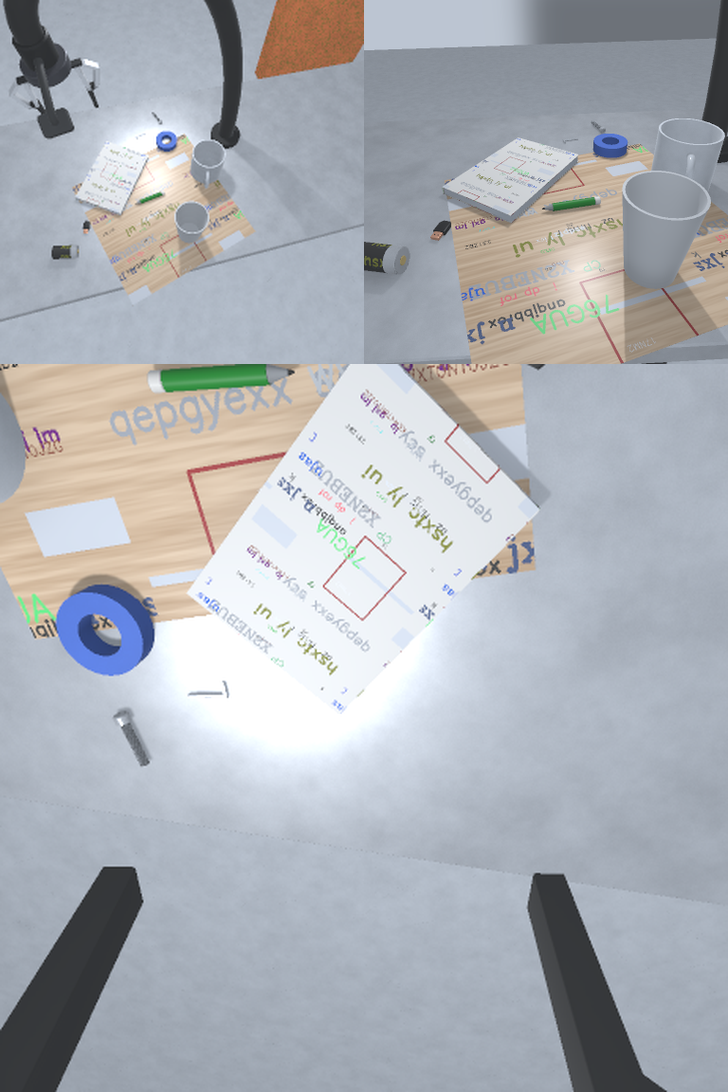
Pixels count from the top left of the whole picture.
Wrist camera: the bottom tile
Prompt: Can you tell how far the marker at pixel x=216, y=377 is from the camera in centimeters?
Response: approximately 37.4 centimetres

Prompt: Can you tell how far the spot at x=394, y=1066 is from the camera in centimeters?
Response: approximately 188.1 centimetres

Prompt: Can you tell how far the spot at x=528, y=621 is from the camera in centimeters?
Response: approximately 42.7 centimetres

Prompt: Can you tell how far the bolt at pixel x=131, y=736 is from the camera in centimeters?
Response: approximately 51.8 centimetres

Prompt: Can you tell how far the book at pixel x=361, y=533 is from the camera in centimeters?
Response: approximately 40.2 centimetres

